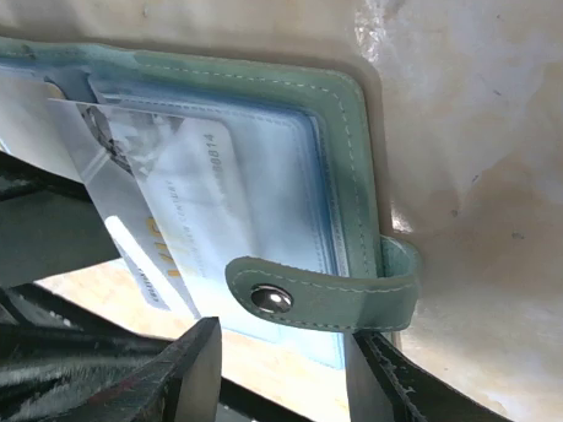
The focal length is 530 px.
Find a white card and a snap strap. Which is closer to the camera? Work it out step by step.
White card: at (167, 200), depth ~ 14.0 cm
Snap strap: at (320, 295), depth ~ 11.4 cm
Depths: 11.4 < 14.0
Closer to the camera: snap strap
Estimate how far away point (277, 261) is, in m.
0.136
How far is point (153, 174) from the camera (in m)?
0.134
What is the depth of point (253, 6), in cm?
9.9
